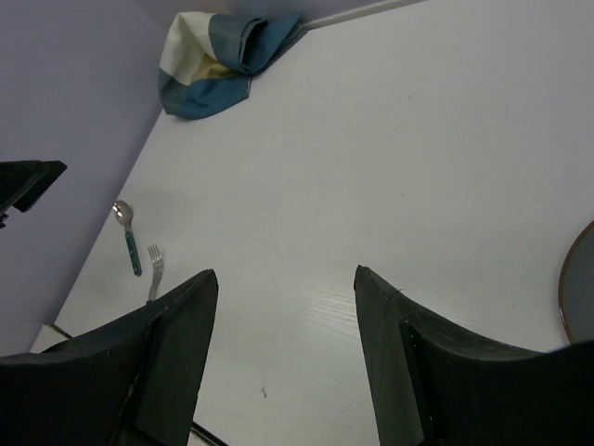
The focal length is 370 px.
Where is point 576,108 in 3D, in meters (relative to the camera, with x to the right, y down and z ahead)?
(0.289, -0.122, 0.376)

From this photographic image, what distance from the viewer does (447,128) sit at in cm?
44.7

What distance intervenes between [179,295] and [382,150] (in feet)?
1.386

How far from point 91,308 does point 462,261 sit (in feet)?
2.231

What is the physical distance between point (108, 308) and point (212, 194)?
11.65 inches

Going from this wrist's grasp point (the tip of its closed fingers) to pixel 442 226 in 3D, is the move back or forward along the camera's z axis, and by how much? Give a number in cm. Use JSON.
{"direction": "forward", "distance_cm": 25.3}

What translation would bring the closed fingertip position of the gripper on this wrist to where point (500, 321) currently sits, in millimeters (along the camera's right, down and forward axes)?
(193, 69, 189)

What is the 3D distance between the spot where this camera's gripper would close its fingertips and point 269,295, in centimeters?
35.5

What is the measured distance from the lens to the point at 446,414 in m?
0.061

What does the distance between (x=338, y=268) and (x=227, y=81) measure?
19.59 inches

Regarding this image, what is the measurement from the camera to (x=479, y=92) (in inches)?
17.45

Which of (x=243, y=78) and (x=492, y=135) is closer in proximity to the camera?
(x=492, y=135)

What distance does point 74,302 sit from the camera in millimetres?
754

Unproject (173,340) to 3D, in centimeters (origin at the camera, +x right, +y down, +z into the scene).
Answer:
(-3.2, 3.0, 9.4)

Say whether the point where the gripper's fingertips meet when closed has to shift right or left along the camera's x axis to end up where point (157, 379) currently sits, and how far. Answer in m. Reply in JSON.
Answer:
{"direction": "left", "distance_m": 0.027}

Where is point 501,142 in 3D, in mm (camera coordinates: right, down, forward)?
(225, -92, 403)

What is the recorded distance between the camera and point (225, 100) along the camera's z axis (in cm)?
73.8

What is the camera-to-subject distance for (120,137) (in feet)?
2.809

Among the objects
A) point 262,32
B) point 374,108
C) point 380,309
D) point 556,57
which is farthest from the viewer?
point 262,32

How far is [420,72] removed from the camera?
50.5 cm

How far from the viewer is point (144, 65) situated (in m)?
0.877

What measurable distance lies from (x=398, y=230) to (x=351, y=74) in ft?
0.948

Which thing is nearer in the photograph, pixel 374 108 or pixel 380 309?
pixel 380 309

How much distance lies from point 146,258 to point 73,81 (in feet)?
1.381

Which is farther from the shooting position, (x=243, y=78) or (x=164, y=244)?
(x=243, y=78)

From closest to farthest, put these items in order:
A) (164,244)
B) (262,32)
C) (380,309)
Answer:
1. (380,309)
2. (164,244)
3. (262,32)

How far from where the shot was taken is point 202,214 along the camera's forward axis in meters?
0.638
